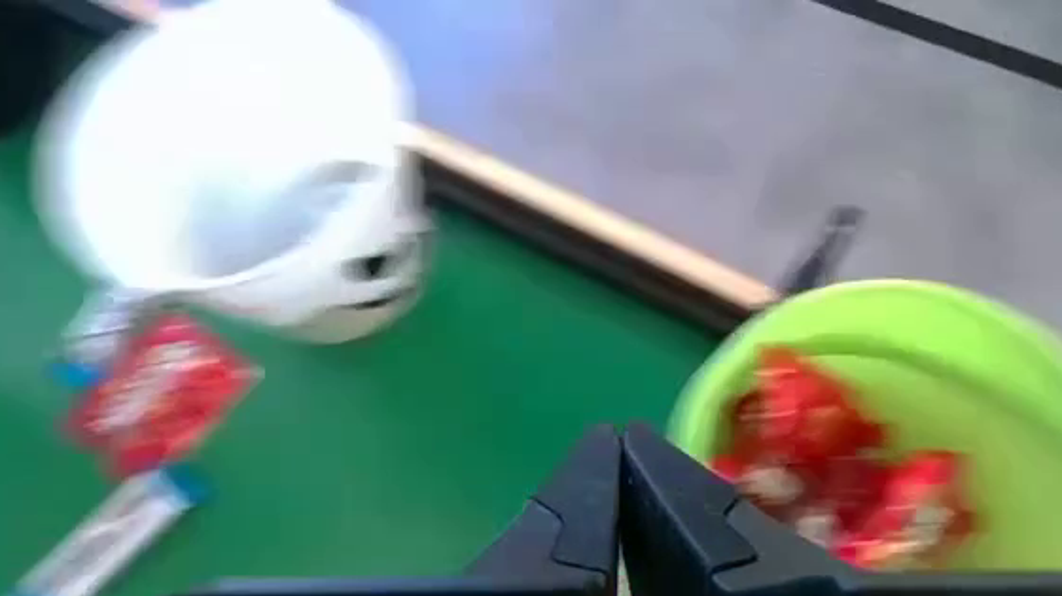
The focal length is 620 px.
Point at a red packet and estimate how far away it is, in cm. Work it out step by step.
Position in the image: (142, 417)
Opposite edges: (108, 456), (215, 337)
Size in the image = sqrt((215 - 108)^2 + (456 - 337)^2) = 160 px
Actual size ≈ 8.2 cm
Depth = focal length * actual size / size in the image = 620 * 8.2 / 160 = 31.8 cm
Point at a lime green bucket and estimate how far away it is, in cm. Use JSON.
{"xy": [979, 388], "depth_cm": 24.1}
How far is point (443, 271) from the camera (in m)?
0.358
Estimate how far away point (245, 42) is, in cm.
29.4
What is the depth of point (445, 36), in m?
1.570
